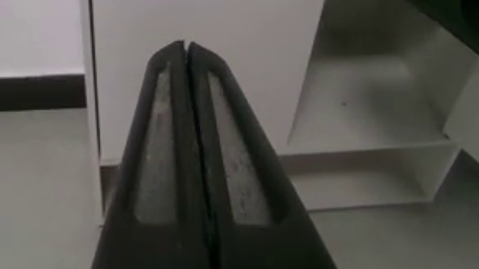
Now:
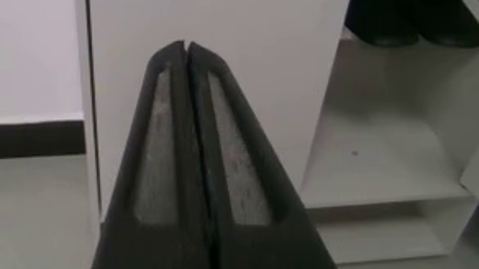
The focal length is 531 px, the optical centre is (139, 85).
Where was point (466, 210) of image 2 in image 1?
[448, 157]
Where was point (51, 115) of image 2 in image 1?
[52, 69]
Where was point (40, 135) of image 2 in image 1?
[41, 87]
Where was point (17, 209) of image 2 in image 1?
[20, 157]
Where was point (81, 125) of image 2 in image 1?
[81, 80]
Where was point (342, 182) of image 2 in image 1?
[330, 130]
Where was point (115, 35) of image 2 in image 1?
out of view
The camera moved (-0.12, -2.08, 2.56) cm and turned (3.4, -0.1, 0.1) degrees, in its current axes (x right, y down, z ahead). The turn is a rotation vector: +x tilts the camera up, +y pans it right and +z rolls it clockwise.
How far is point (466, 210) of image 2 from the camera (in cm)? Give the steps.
Same point in image 1: (448, 157)
Lens distortion: too large to triangulate
Depth by eye: about 62.2 cm
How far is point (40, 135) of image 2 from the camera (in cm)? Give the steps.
Same point in image 1: (41, 87)
Lens distortion: small
With the camera's turn undone = (41, 87) rotated by (-3.4, 0.1, -0.1) degrees = (42, 119)
Disparity in y = 119 - 135 = -16 px
Pixels from centre = 119 - 85 = 34 px
Depth = (focal length * move down - pixels from centre * move ahead) / disparity = (531 * (-2.08) - 34 * 2.56) / (-16) = (-1104.48 - 87.04) / (-16) = -1191.52 / (-16) = 74.5 cm
